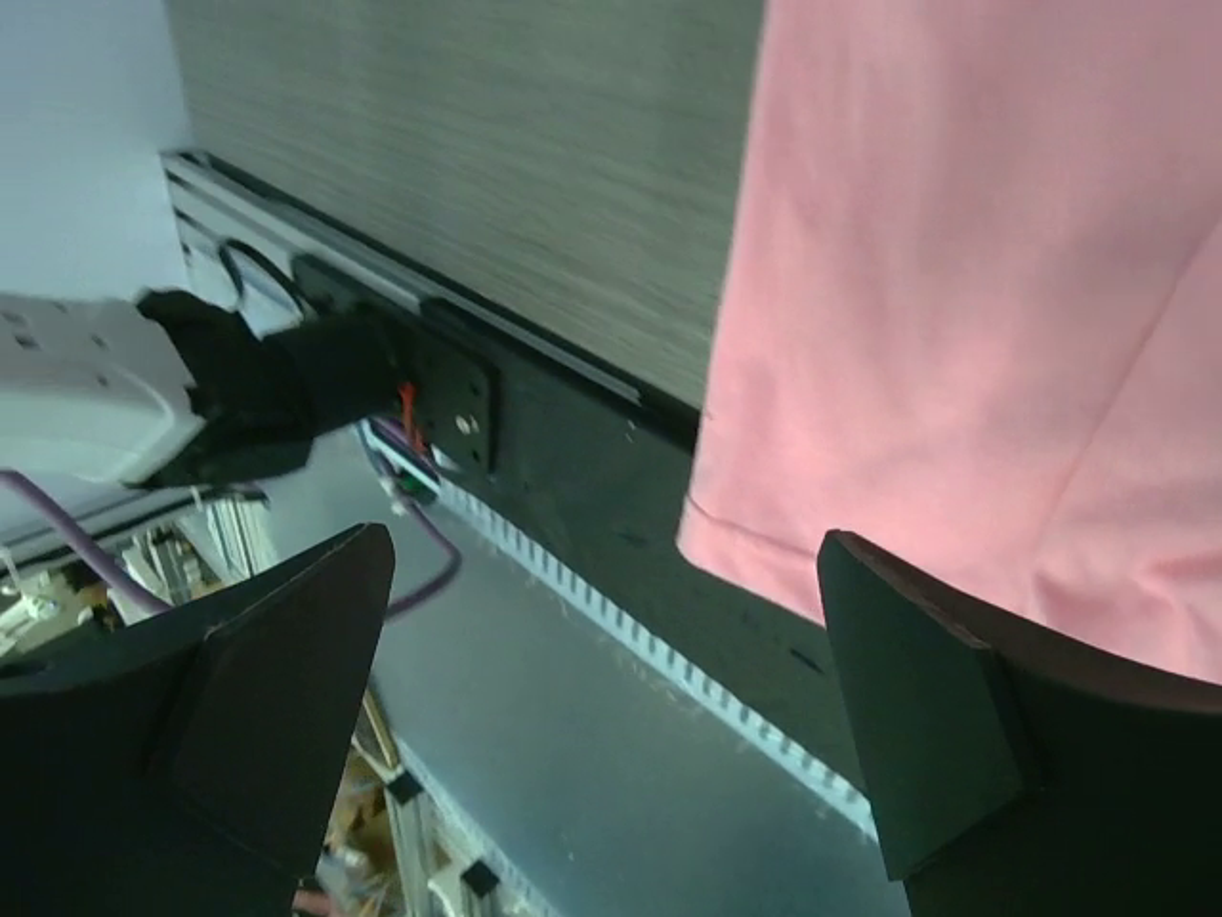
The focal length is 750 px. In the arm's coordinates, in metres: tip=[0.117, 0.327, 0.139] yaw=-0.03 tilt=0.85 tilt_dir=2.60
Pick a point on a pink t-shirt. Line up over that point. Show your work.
Pink t-shirt: pixel (969, 348)
Where the gripper would land: (893, 380)
Offset right in the image ~ 0.020 m
Offset up in the image ~ 0.016 m
Image right, in the arm's axes = (cos(yaw), sin(yaw)) = (cos(-0.03), sin(-0.03)) = (1.000, -0.030)
Image up, in the arm's axes = (-sin(yaw), cos(yaw)) = (0.030, 1.000)
Move = offset right * image right + offset up * image up = 0.020 * (1.000, -0.030) + 0.016 * (0.030, 1.000) = (0.020, 0.015) m
Goal = tip + move = (0.117, 0.327) + (0.020, 0.015) = (0.137, 0.342) m
Length of the move = sqrt(0.020**2 + 0.015**2) = 0.025 m
Lined up to begin with (within 0.02 m)? 0.025 >= 0.02, so no
